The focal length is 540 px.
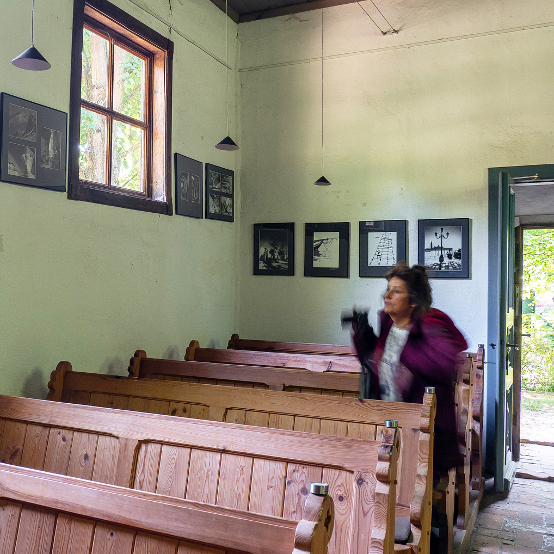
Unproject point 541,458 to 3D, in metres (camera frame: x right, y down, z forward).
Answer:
(2.39, 1.64, 4.93)

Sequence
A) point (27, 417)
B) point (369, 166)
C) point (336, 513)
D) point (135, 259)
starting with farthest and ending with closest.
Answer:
point (369, 166), point (135, 259), point (27, 417), point (336, 513)

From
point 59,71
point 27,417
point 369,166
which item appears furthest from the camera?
point 369,166

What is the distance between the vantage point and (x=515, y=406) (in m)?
4.98

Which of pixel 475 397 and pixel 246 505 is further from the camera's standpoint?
pixel 475 397

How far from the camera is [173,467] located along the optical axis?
5.92 ft

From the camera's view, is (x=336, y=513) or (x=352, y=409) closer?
(x=336, y=513)

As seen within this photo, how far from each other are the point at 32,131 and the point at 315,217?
2457 mm

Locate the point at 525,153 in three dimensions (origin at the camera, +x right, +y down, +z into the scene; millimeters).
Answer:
(1849, -920, 4030)

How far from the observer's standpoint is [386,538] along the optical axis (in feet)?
4.90

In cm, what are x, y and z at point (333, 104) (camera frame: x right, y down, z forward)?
(48, -147, 461)

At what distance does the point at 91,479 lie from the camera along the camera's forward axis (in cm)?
192

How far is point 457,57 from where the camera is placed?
4224 mm

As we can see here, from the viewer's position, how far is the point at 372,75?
448 centimetres

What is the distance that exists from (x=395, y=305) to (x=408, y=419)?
0.64m

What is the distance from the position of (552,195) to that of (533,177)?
155cm

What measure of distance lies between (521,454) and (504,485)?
1.26 meters

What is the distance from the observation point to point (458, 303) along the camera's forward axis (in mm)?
4189

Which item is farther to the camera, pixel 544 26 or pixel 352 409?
pixel 544 26

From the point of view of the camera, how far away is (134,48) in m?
3.74

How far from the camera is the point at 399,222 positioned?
435 cm

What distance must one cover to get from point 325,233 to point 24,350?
260 cm

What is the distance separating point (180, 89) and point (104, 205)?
4.24 feet
